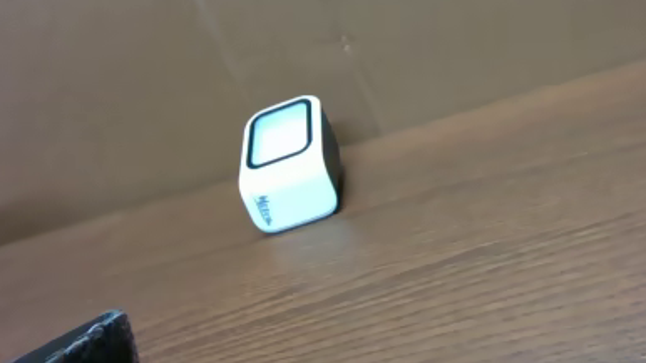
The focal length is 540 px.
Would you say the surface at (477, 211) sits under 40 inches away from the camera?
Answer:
Yes.
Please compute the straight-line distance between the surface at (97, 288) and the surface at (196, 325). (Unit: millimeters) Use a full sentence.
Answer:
The segment joining the surface at (97, 288) and the surface at (196, 325) has a length of 202 millimeters.
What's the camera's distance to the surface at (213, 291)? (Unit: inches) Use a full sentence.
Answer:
Along the camera's viewing axis, the surface at (213, 291) is 20.5 inches out.
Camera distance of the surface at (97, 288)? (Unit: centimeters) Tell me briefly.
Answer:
The surface at (97, 288) sits 63.3 centimeters from the camera.
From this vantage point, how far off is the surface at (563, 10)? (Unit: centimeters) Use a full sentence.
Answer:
The distance from the camera to the surface at (563, 10) is 54.4 centimeters.
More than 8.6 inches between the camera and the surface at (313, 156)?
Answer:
Yes.
